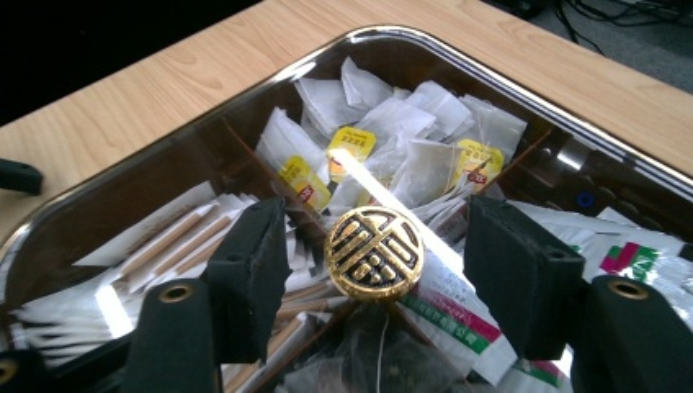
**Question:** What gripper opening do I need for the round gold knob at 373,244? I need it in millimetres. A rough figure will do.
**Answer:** About 32 millimeters

